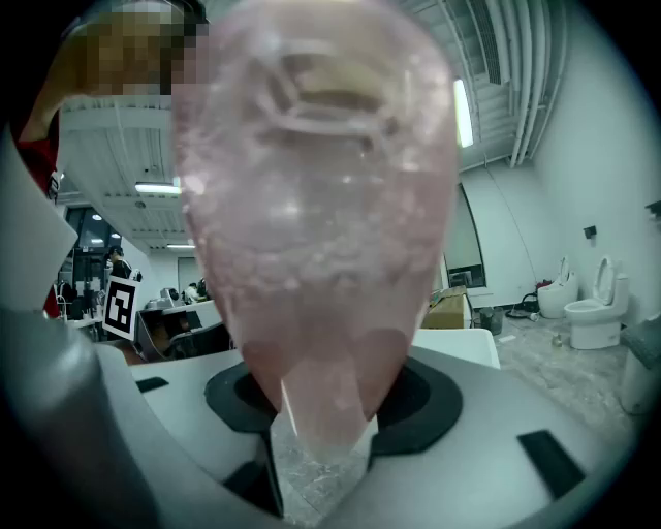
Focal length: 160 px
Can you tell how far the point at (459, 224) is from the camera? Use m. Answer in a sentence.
Its depth is about 2.71 m.

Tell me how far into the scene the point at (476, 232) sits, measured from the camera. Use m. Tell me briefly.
Roughly 2.44 m.

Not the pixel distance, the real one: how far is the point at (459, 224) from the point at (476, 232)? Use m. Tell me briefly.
Straight line: 0.41 m.

